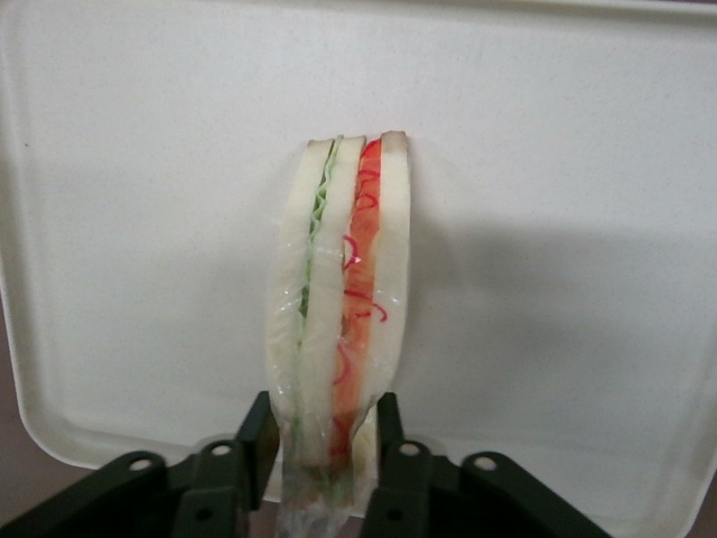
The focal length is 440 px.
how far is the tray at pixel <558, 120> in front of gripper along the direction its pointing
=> 4.5 centimetres
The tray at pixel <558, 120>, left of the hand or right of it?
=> right
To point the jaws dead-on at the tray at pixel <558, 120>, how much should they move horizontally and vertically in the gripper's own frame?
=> 9.9 centimetres right / 11.4 centimetres up
